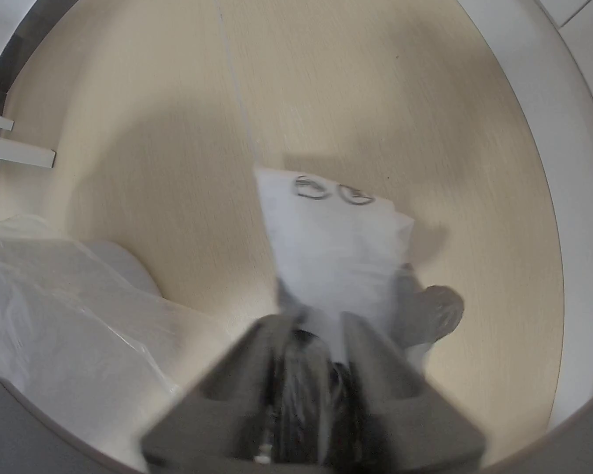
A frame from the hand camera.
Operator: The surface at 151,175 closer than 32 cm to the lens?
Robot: Yes
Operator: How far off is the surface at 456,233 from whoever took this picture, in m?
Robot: Roughly 0.164 m
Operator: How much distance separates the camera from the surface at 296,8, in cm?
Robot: Roughly 16.2 cm
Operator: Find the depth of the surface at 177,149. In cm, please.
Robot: Roughly 20.0 cm
